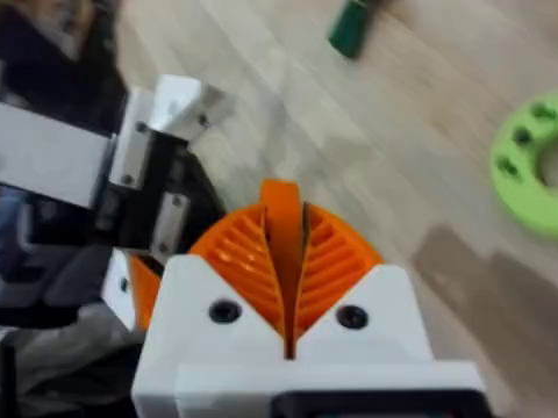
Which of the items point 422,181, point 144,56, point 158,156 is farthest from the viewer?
point 144,56

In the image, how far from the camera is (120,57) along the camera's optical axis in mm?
755

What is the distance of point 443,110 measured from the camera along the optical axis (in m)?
0.341

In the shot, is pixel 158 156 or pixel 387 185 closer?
pixel 158 156

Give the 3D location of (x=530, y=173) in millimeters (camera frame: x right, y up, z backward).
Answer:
(164, 23, -277)

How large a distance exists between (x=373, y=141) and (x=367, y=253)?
0.774 ft

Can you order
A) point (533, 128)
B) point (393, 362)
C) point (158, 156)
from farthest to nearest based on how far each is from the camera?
point (158, 156) → point (533, 128) → point (393, 362)

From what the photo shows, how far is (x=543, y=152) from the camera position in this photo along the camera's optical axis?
0.286 metres

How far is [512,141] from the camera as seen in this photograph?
0.286m

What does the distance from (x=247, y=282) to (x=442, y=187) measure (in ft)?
0.759

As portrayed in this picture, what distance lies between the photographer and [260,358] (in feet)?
0.393

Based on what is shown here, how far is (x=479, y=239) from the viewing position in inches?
12.30

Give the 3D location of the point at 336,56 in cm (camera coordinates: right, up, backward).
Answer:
(5.7, 15.3, -42.2)

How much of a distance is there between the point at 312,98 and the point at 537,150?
0.223 metres

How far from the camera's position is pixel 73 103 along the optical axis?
0.808 m

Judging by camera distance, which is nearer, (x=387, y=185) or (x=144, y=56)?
(x=387, y=185)

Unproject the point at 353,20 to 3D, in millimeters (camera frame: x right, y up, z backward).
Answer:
(69, 173, -387)

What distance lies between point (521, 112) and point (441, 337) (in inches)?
6.77

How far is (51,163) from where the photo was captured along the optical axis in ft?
0.986

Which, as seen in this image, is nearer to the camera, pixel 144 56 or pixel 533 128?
pixel 533 128

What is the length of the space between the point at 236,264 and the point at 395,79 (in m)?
0.276

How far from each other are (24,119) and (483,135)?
13.02 inches

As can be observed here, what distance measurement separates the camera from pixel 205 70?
0.574 meters
